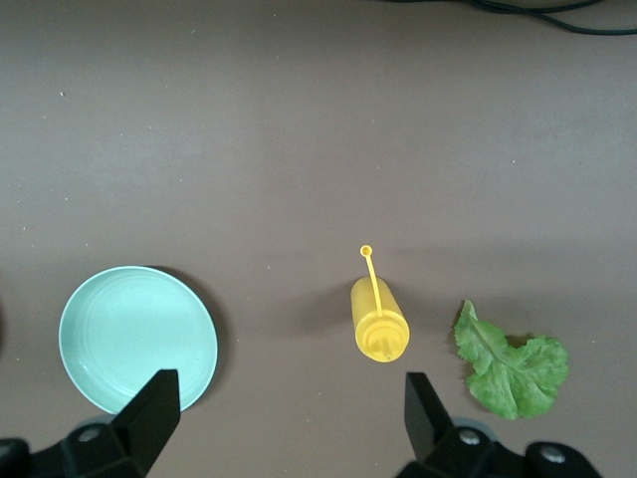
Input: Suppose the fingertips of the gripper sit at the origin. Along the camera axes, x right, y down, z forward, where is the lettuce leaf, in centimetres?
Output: 24.3, 8.9, 29.8
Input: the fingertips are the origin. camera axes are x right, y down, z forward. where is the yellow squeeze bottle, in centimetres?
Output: 6.0, 0.9, 16.7
